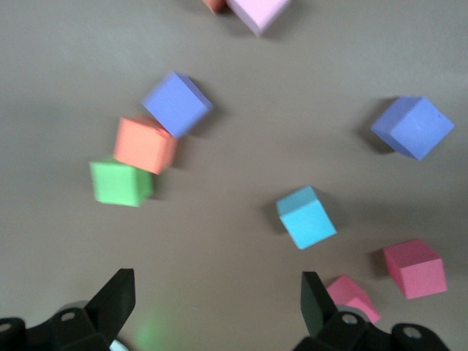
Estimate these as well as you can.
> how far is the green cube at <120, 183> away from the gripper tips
Measured at the fingertips, my distance to the green cube at <120, 183> is 0.291 m.
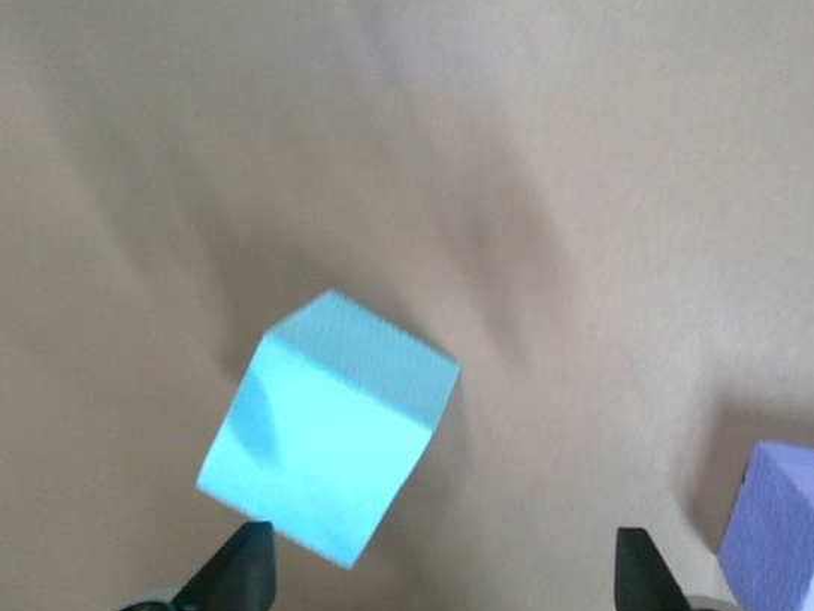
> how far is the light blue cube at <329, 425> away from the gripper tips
Measured at the fingertips, my distance to the light blue cube at <329, 425> is 0.052 m.
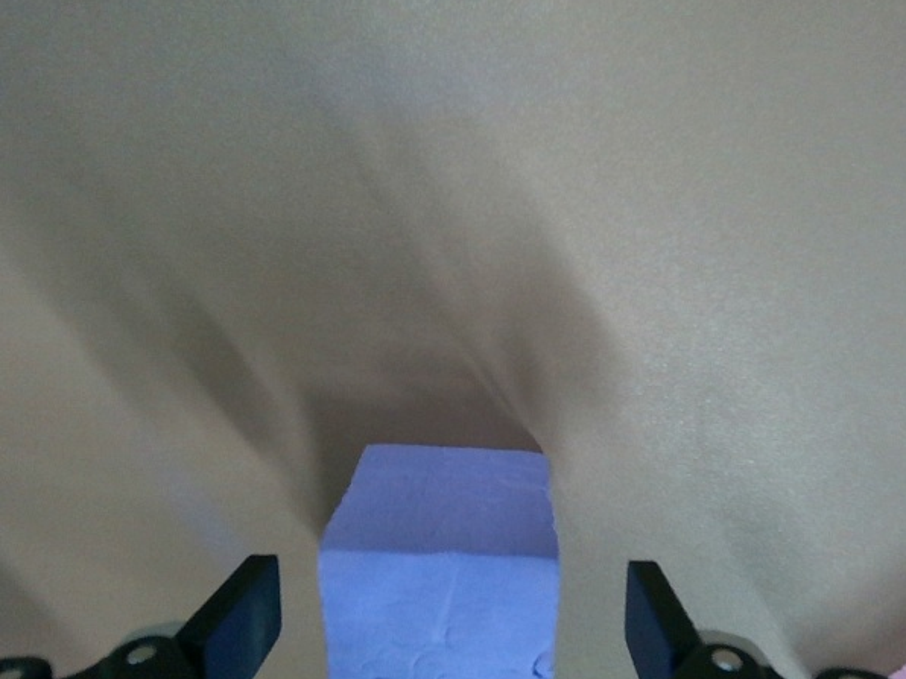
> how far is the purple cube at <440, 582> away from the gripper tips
Measured at the fingertips, my distance to the purple cube at <440, 582> is 0.026 m.
